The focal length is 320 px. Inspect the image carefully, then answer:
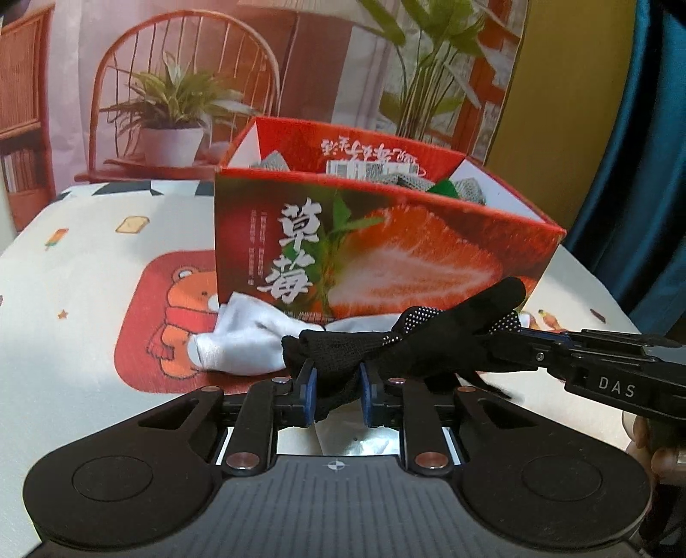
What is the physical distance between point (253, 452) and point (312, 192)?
16.9 cm

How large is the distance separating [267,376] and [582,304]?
48.7 cm

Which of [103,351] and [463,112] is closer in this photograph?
[103,351]

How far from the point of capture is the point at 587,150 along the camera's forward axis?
0.552 meters

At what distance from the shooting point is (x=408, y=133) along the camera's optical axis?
25.25 inches

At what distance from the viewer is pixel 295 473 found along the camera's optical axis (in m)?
0.055

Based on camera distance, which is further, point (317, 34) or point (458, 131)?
point (458, 131)

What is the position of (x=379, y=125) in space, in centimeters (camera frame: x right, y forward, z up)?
(9.3, 62.2, 35.0)

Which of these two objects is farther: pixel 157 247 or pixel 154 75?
pixel 154 75

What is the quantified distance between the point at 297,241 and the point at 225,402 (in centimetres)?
14.8

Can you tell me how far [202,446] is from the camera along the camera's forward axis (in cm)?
6.8

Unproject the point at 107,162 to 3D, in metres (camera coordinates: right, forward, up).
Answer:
(-0.519, 0.544, 0.282)

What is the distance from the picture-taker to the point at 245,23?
433 mm

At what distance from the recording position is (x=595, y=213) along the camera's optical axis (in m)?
0.581

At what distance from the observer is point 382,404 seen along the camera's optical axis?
0.093m

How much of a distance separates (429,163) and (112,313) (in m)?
0.431

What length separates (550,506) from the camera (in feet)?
0.122

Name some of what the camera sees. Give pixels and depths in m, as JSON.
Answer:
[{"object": "table", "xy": [86, 275], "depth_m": 0.258}, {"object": "black gloves", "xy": [412, 344], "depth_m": 0.154}, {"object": "red strawberry box", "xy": [386, 253], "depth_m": 0.235}]
